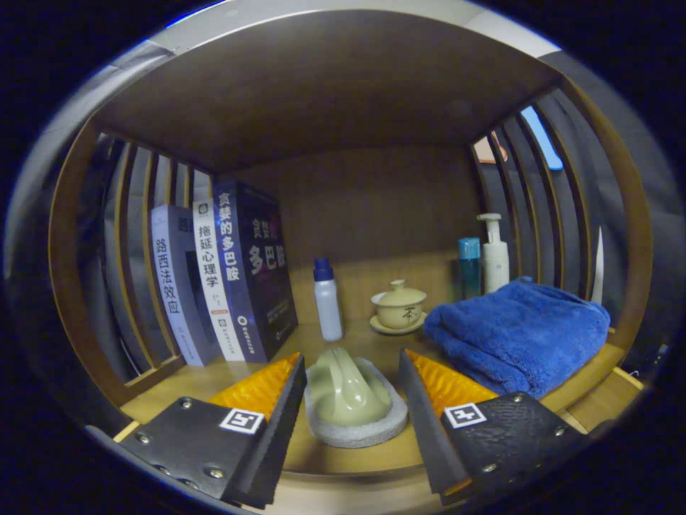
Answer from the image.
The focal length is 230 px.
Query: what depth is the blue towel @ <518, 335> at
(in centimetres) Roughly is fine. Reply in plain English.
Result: The range from the camera to the blue towel @ <518, 335> is 14 cm.
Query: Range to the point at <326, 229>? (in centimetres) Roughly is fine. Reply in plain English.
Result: The estimated depth of the point at <326, 229> from the camera is 42 cm.
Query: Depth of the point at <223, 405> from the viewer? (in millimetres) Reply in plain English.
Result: The point at <223, 405> has a depth from the camera of 72 mm.
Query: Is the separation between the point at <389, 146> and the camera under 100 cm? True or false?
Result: True
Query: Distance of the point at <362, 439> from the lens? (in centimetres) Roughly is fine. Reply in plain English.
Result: From the viewpoint of this photo, the point at <362, 439> is 11 cm away.
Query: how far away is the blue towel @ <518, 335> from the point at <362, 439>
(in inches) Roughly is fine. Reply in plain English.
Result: The 3D distance between the point at <362, 439> and the blue towel @ <518, 335> comes to 6 in.
